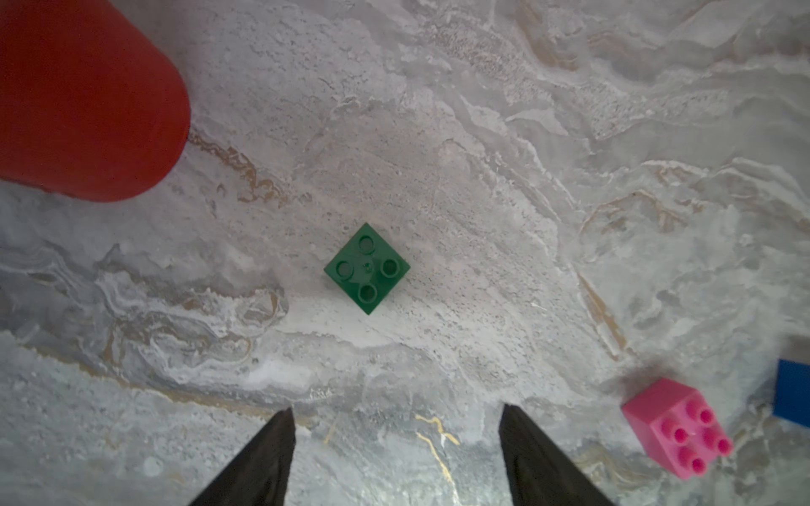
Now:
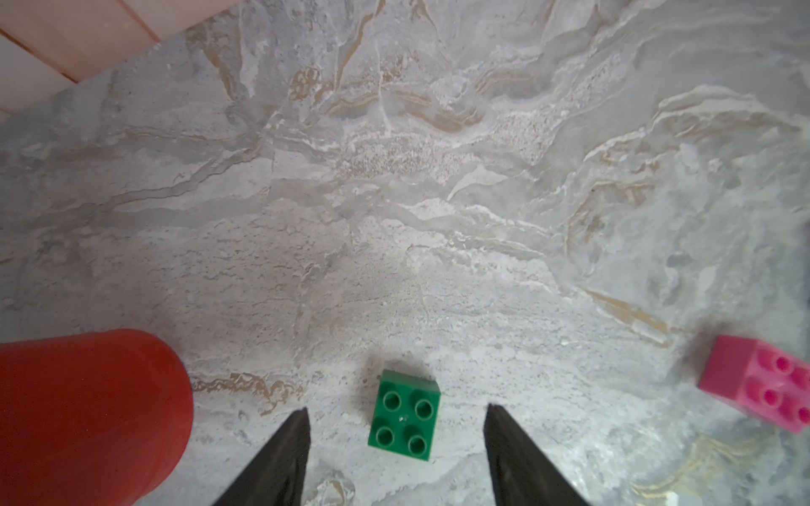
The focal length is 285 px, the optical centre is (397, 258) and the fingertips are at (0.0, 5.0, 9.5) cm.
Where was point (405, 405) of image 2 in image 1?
[374, 256]
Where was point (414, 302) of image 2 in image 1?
[426, 189]
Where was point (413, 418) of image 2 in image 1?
[377, 269]
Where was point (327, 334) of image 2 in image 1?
[334, 167]
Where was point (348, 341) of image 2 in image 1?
[350, 185]
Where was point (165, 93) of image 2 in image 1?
out of view
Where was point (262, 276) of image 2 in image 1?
[303, 79]
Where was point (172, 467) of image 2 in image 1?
[134, 193]
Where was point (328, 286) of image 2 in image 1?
[358, 126]
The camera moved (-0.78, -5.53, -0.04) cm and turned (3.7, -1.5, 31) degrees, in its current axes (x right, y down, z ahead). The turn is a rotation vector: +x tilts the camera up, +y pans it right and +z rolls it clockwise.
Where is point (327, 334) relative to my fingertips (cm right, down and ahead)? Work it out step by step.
Match in image 1: (334, 167)
Lens distortion: small, but non-square pixels can throw off triangulation
Depth: about 16.5 cm
Right of the camera: about -4.1 cm
Down from the camera: about 4.1 cm
From the fingertips = (right, down, depth) - fingertips = (-4.1, 4.1, 16.5) - (0.0, 5.0, 9.5) = (-4.1, -0.9, 7.0) cm
Between the fingers? no
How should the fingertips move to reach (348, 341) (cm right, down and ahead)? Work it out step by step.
Match in image 1: (350, 185)
Lens distortion: small, but non-square pixels can throw off triangulation
Depth: about 16.4 cm
Right of the camera: about -2.8 cm
Down from the camera: about 4.5 cm
From the fingertips = (right, down, depth) - fingertips = (-2.8, 4.5, 16.4) - (0.0, 5.0, 9.5) = (-2.8, -0.5, 6.9) cm
Between the fingers? no
